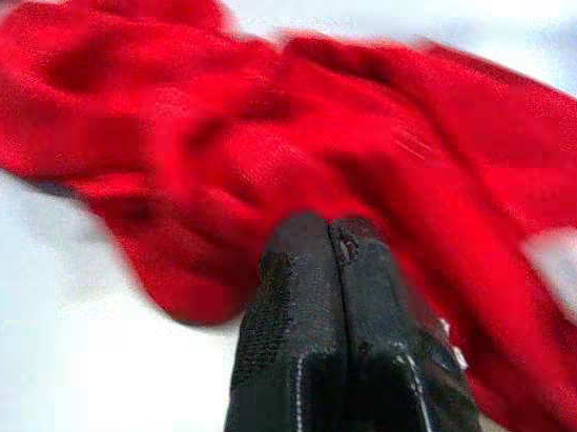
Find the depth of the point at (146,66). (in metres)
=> 0.198m
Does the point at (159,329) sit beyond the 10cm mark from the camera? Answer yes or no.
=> yes
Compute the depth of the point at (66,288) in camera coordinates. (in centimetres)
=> 17.7cm
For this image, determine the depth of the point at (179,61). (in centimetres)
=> 19.6cm
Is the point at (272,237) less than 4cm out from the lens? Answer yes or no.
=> no
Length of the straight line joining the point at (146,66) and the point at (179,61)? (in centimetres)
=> 1.6cm
